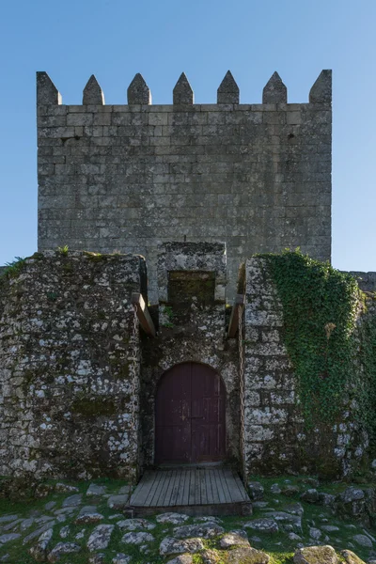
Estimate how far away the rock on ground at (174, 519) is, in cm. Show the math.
Edge pixels: (156, 516), (187, 520)
Physical span ≈ 32.3 cm
Apparent span = sqrt((187 - 156)^2 + (520 - 516)^2) = 31 px
Focal length ≈ 560 px
Distance from the camera = focal length * physical span / apparent span = 560 * 32.3 / 31 = 583.5 cm
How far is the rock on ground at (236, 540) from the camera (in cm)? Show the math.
Edge pixels: (218, 543), (248, 539)
Physical span ≈ 28.1 cm
Apparent span = sqrt((248 - 218)^2 + (543 - 539)^2) = 30 px
Distance from the camera = focal length * physical span / apparent span = 560 * 28.1 / 30 = 524.5 cm
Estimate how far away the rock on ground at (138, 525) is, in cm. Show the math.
Edge pixels: (116, 524), (155, 524)
Physical span ≈ 38.8 cm
Apparent span = 155 - 116 = 39 px
Distance from the camera = focal length * physical span / apparent span = 560 * 38.8 / 39 = 557.1 cm
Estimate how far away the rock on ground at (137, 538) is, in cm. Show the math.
Edge pixels: (121, 538), (153, 538)
Physical span ≈ 31.0 cm
Apparent span = 153 - 121 = 32 px
Distance from the camera = focal length * physical span / apparent span = 560 * 31.0 / 32 = 542.5 cm
